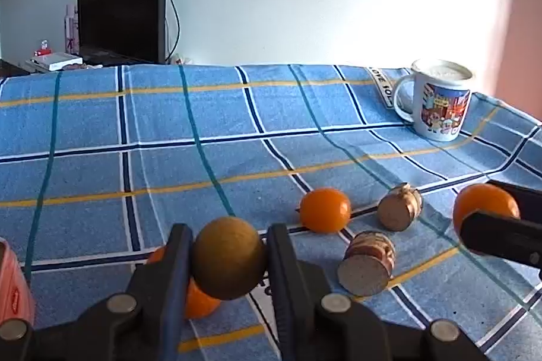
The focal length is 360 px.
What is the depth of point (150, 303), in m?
0.08
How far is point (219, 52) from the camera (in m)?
1.62
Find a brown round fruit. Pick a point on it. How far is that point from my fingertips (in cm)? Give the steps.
Where the fingertips would meet: pixel (228, 238), depth ~ 13.1 cm
Brown round fruit: pixel (229, 266), depth ~ 10.7 cm
Forward = object depth - fingertip depth = 10.7 - 13.1 = -2.4 cm
Right of the fingertips ~ 0.0 cm
Down from the fingertips ~ 0.3 cm
Straight-line distance = sqrt(forward**2 + right**2 + down**2) = sqrt((-2.4)**2 + 0.0**2 + 0.3**2) = 2.4 cm
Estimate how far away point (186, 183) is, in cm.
32.4
